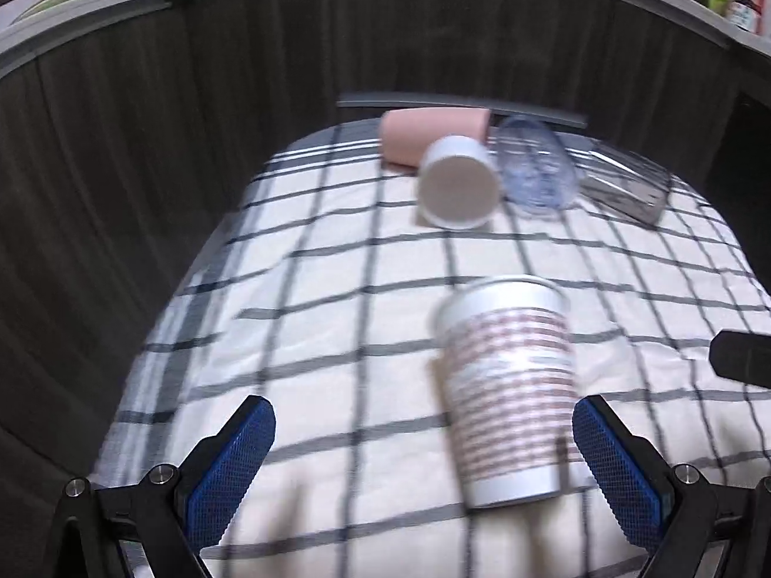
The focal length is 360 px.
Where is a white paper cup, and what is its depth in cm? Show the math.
Location: (458, 179)
Edge pixels: (418, 182), (499, 182)
Size in the image = 499 - 418 = 81 px
Real size ≈ 6.4 cm
Depth = focal length * real size / size in the image = 360 * 6.4 / 81 = 28.4 cm
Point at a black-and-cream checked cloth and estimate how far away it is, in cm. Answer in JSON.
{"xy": [351, 553], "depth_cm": 13.5}
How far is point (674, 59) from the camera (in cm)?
57.0
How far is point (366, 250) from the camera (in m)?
0.279
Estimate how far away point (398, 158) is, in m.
0.359
